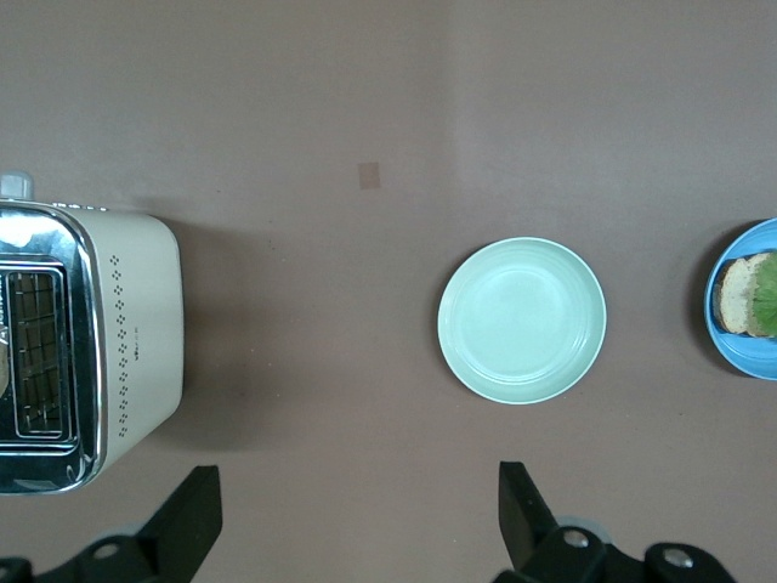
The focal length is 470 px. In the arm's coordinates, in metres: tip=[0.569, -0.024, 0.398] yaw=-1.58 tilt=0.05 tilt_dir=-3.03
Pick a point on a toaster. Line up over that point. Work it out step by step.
Toaster: pixel (90, 273)
Going straight down, the gripper lands at: (382, 303)
Error right in the image ≈ -0.233 m
Error up in the image ≈ 0.055 m
Image right, in the arm's axes = (cos(yaw), sin(yaw)) = (cos(-1.58), sin(-1.58)) = (-0.009, -1.000)
Image up, in the arm's axes = (-sin(yaw), cos(yaw)) = (1.000, -0.009)
Move = error right * image right + error up * image up = -0.233 * (-0.009, -1.000) + 0.055 * (1.000, -0.009) = (0.057, 0.233) m
Goal = tip + move = (0.569, -0.024) + (0.057, 0.233) = (0.626, 0.209) m
Length of the move = sqrt(0.057^2 + 0.233^2) = 0.240 m
Already lined up (within 0.02 m)? 0.240 >= 0.02, so no
